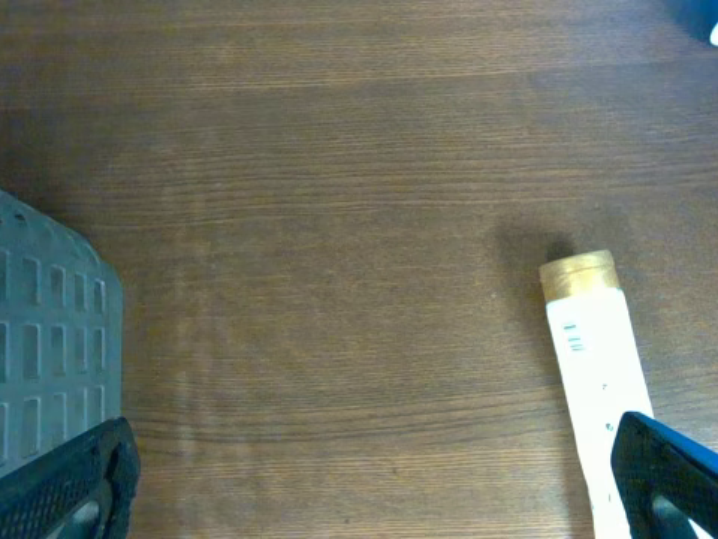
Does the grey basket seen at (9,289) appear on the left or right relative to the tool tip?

left

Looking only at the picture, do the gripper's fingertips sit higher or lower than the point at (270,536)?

higher

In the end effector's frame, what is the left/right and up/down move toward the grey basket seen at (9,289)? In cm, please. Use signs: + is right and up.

(-17, -3)

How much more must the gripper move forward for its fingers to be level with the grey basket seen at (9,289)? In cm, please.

12

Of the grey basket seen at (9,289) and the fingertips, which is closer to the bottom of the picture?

the fingertips

